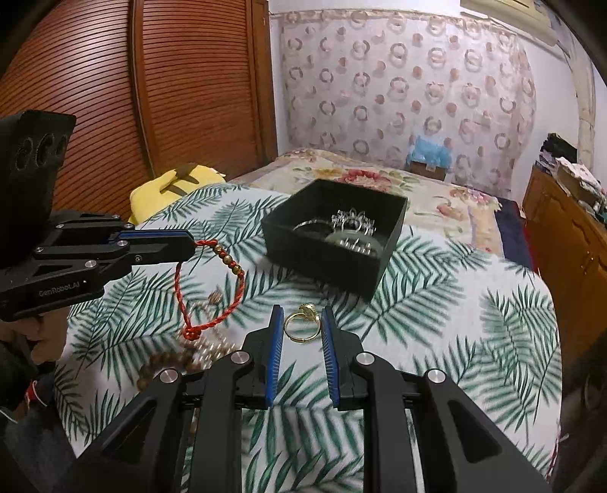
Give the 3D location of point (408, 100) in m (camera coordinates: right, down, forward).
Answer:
(0.880, -1.290, 1.469)

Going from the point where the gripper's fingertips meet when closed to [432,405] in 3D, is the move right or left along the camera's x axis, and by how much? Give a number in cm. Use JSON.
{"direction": "right", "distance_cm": 3.8}

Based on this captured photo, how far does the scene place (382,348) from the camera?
18.1cm

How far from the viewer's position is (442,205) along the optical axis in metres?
0.946

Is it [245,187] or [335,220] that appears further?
[245,187]

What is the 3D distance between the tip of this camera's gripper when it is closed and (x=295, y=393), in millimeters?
75

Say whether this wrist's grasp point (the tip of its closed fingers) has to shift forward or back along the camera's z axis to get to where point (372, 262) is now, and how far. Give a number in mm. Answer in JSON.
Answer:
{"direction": "forward", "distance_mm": 60}

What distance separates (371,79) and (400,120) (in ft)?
1.447

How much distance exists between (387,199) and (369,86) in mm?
1921

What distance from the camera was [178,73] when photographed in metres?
0.665

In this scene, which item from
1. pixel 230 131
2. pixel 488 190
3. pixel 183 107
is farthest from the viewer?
pixel 488 190

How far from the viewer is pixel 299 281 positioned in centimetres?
24.8

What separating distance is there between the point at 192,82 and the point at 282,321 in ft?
3.757

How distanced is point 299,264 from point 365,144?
6.647 feet

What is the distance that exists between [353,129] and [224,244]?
6.573 ft

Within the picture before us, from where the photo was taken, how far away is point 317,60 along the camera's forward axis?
155.5 cm

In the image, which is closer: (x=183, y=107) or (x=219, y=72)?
(x=183, y=107)

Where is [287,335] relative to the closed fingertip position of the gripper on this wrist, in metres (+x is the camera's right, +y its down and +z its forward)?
(-0.014, 0.034, 0.070)

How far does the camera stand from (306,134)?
2.110 metres

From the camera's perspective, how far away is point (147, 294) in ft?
0.792

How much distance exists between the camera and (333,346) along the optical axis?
0.290 ft

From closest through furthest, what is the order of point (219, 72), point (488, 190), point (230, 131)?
point (219, 72) → point (230, 131) → point (488, 190)

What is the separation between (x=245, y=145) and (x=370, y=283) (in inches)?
50.23

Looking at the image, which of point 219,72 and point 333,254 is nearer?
point 333,254

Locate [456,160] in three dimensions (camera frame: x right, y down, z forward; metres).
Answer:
(1.301, -0.809, 1.543)

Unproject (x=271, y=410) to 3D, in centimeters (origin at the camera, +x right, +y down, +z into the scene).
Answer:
(-2.3, 11.6, 14.7)

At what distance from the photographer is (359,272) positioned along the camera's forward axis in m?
0.205
